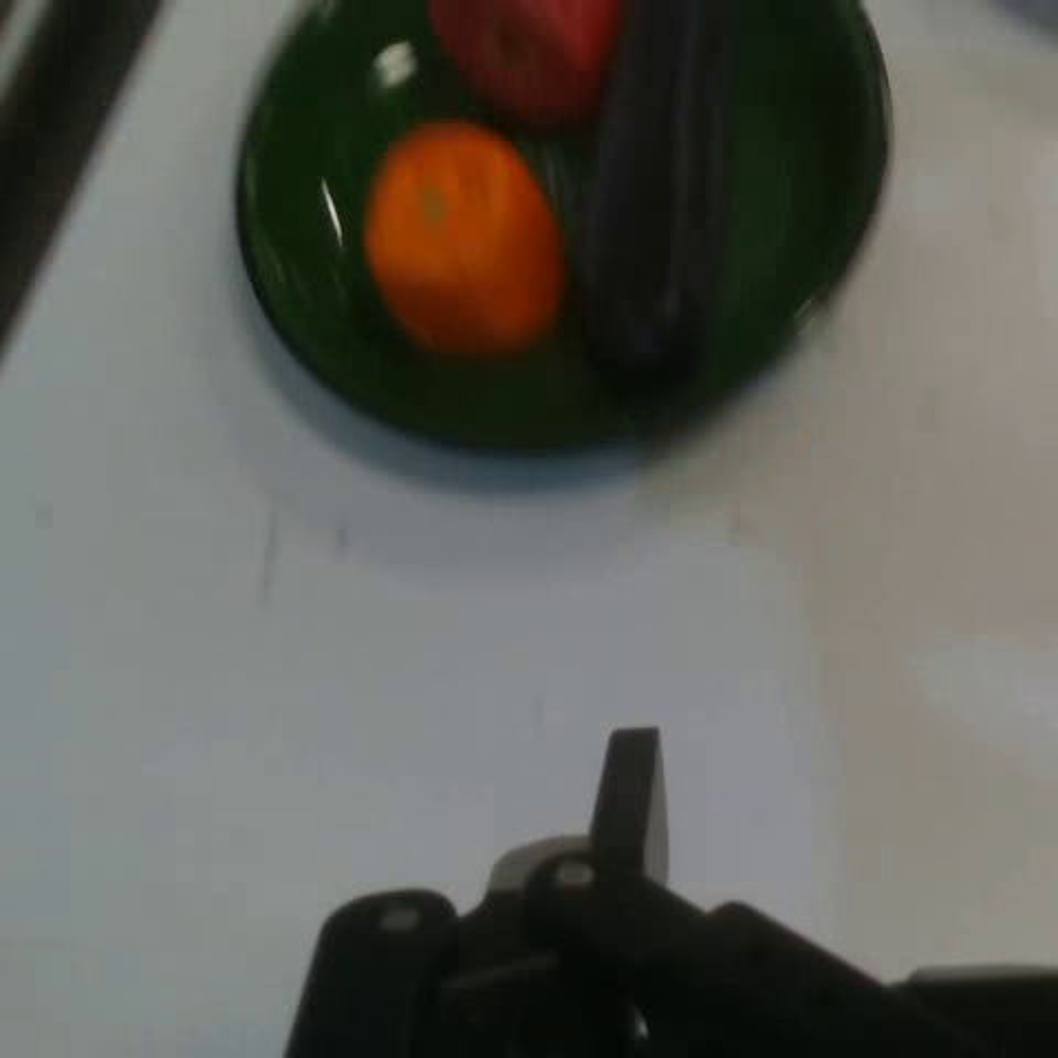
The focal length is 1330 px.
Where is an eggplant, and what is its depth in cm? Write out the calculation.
Position in the image: (649, 263)
Opposite edges: (594, 182), (727, 202)
Apparent size = √((727 − 594)² + (202 − 182)²) = 134 px
Actual size ≈ 4.5 cm
Depth = focal length × actual size / apparent size = 1330 × 4.5 / 134 = 44.7 cm
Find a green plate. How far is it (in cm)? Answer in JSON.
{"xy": [360, 71], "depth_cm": 48.8}
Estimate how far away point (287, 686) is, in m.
0.424
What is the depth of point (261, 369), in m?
0.465
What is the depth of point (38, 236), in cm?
49.3
